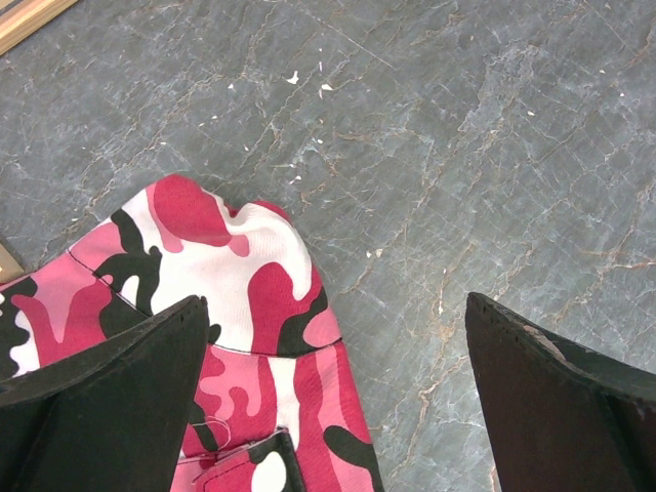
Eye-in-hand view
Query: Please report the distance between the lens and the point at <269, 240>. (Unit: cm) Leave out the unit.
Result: 27.4
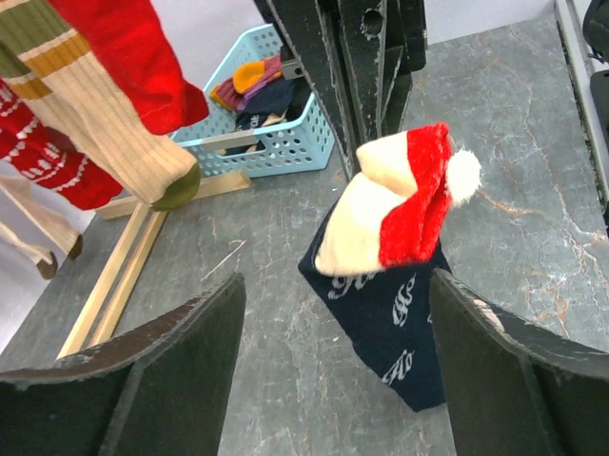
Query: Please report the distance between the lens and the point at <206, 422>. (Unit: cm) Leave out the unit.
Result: 10.5
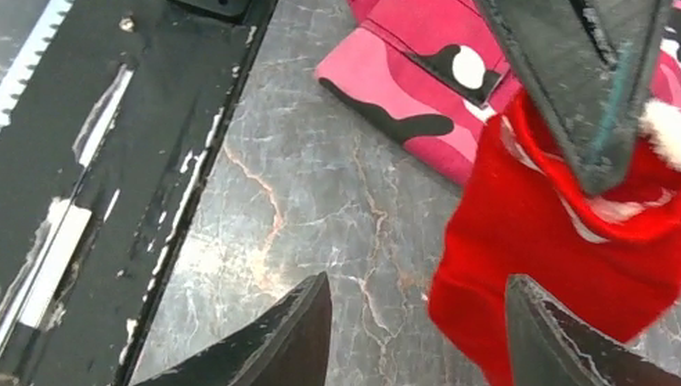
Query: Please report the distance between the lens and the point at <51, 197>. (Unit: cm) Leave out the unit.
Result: 37.0
